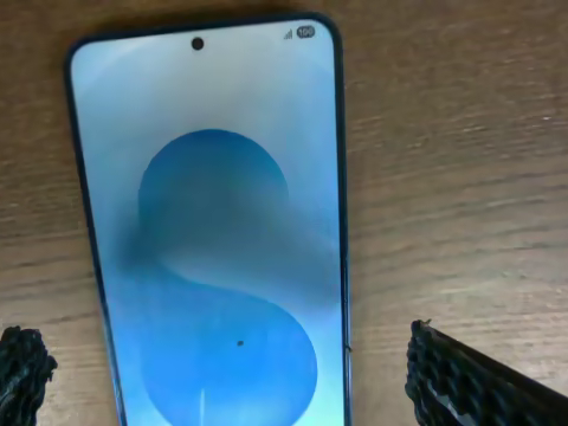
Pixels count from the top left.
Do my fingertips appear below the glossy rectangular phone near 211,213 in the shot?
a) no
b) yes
b) yes
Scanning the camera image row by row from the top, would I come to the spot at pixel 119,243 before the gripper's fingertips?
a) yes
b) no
a) yes
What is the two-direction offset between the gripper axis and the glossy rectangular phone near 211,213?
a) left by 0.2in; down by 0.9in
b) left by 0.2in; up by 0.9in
b) left by 0.2in; up by 0.9in
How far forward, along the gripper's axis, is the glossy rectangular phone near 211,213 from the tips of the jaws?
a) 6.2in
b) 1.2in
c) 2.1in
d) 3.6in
b) 1.2in
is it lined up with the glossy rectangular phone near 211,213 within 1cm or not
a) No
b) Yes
a) No
